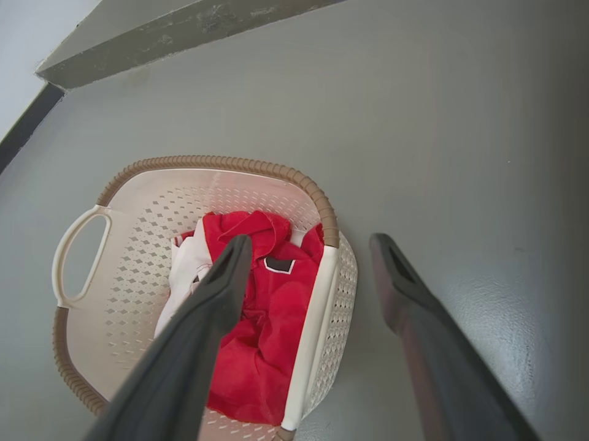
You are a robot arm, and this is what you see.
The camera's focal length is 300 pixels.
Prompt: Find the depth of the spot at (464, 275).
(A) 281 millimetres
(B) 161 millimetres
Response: A

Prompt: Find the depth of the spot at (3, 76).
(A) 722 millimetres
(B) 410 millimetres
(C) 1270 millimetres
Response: A

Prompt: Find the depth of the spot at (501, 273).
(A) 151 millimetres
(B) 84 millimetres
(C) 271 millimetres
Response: C

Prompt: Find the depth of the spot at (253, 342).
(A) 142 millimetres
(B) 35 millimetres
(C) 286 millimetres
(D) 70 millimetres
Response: C

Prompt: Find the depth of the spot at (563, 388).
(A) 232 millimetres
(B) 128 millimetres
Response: A

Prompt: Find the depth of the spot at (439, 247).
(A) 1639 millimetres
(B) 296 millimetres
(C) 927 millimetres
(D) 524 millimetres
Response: B

